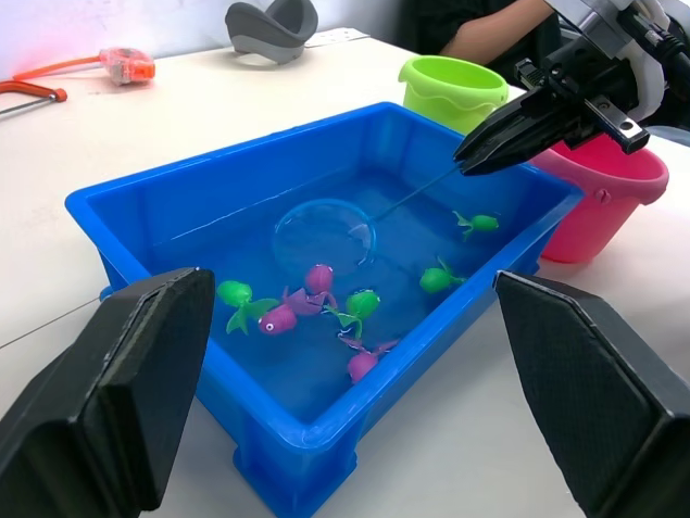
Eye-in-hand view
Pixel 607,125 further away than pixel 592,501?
Yes
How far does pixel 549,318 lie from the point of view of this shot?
Around 0.076 metres.
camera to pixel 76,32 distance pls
0.533 metres, roughly.
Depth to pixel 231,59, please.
Approximately 0.684 metres.
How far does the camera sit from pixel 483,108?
It's about 0.391 metres away.
